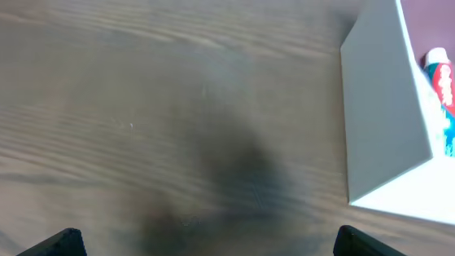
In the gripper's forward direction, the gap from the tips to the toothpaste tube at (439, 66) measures twenty centimetres.
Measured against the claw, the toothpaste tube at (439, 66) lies right.
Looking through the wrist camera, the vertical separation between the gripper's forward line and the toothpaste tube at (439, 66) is three centimetres up.
